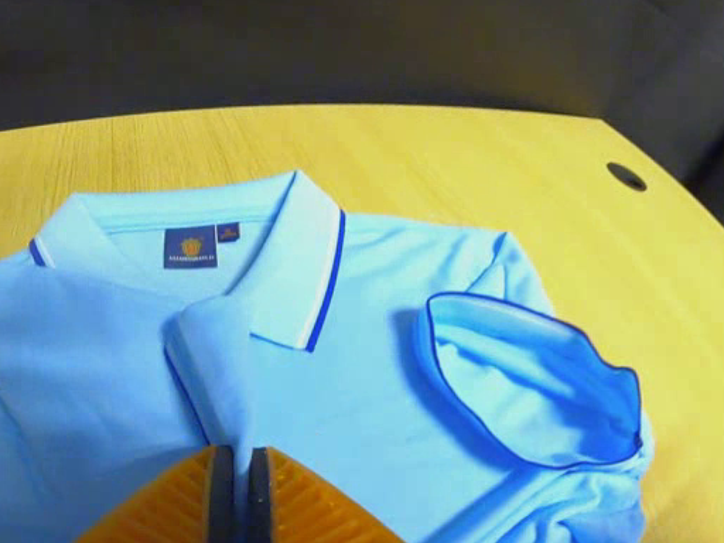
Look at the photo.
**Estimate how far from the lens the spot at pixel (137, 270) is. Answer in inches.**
7.8 in

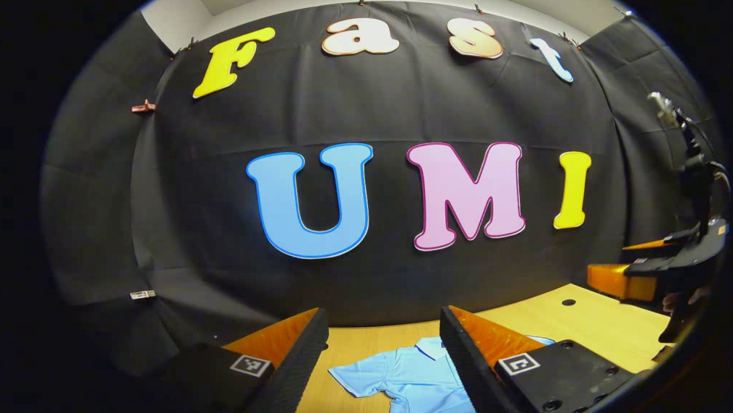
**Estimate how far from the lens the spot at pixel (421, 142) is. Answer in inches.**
23.3 in

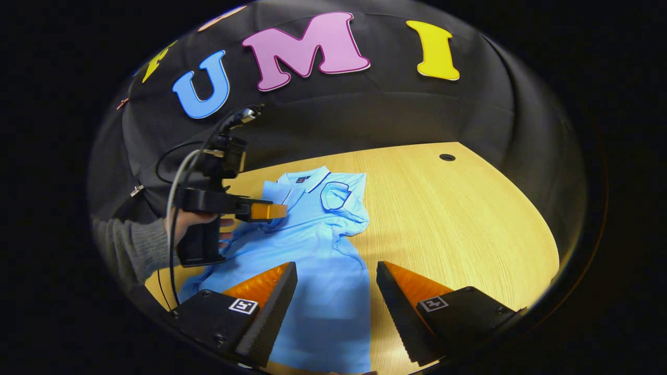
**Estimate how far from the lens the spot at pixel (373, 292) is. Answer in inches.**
6.6 in

